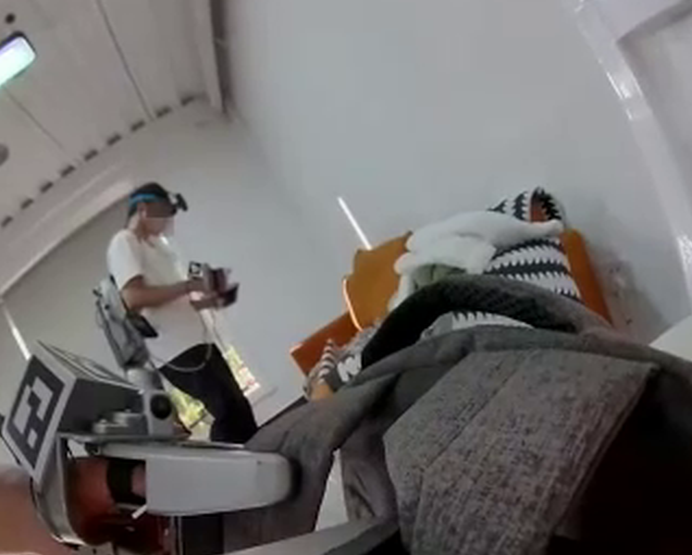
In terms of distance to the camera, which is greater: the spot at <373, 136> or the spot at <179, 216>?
the spot at <179, 216>

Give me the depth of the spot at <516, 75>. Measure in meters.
0.60 m

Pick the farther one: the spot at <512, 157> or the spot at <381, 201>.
the spot at <381, 201>

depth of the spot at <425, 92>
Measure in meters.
0.88 m

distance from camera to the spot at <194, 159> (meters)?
2.84 m

